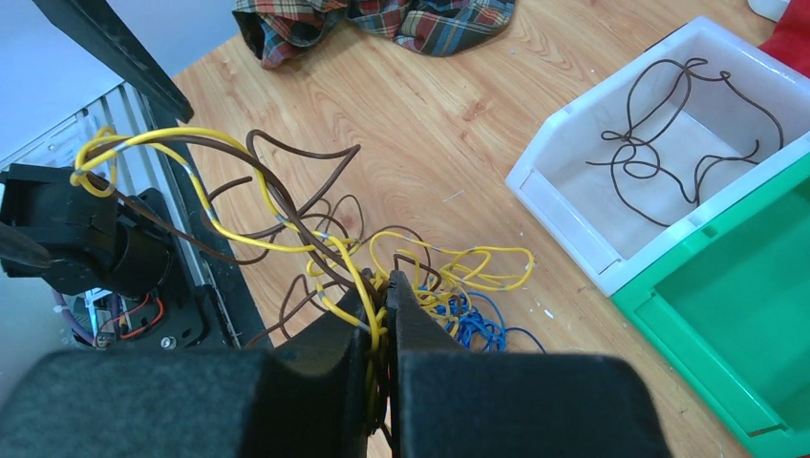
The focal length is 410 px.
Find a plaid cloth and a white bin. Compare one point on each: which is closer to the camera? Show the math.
Plaid cloth: at (436, 28), depth: about 43.4 cm
White bin: at (578, 180), depth: about 35.6 cm
Depths: 35.6 < 43.4
Closer: white bin
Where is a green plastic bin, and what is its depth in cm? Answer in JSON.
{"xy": [715, 302], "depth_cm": 29.6}
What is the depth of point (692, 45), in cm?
30.5
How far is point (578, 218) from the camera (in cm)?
30.2
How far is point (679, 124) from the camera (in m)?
0.35
